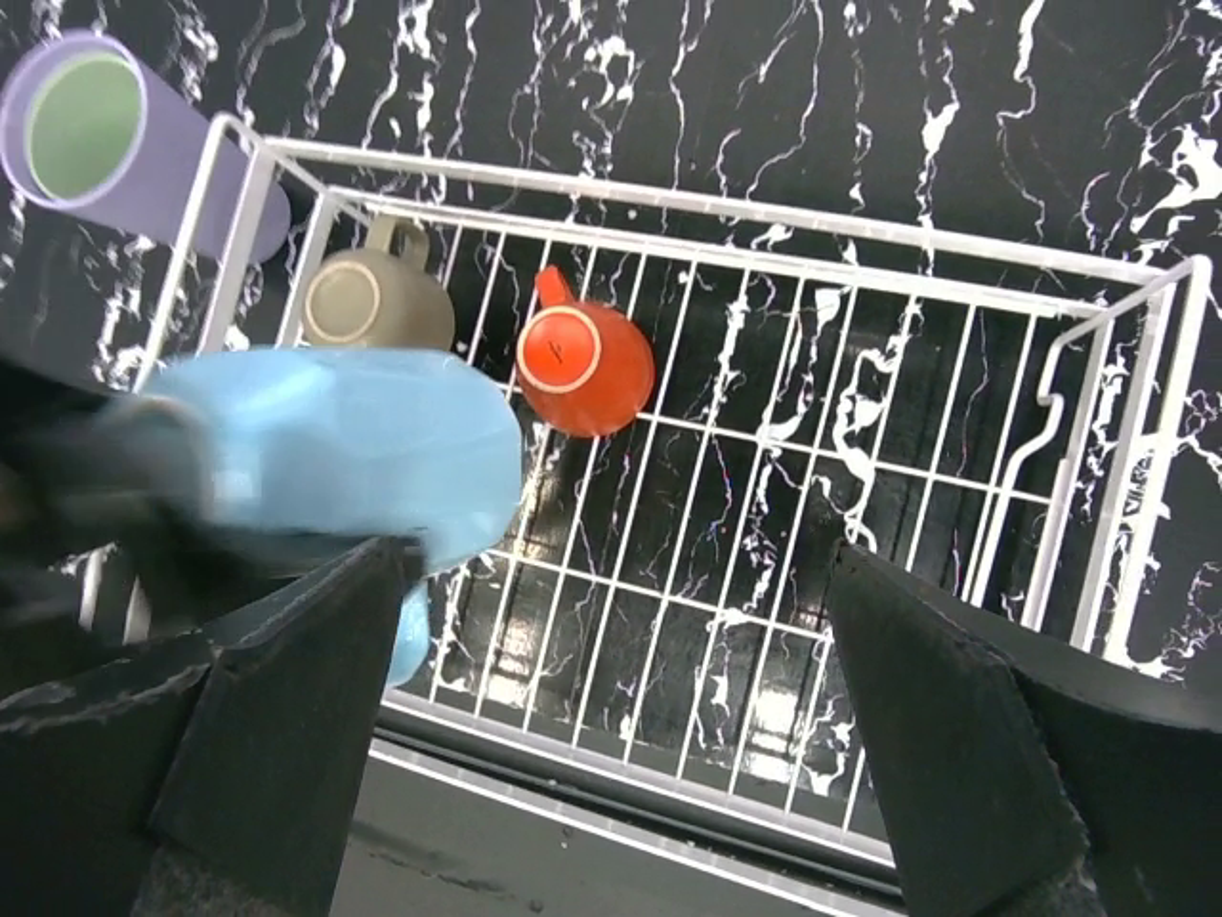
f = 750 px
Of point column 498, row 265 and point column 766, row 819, point column 766, row 819 is higher.
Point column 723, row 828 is 3.6 centimetres above the countertop.
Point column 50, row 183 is 11.3 centimetres above the countertop.
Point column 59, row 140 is 10.6 centimetres above the countertop.
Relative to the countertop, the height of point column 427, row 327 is 6.9 centimetres.
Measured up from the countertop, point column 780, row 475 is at 0.0 centimetres.
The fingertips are 26.1 centimetres off the countertop.
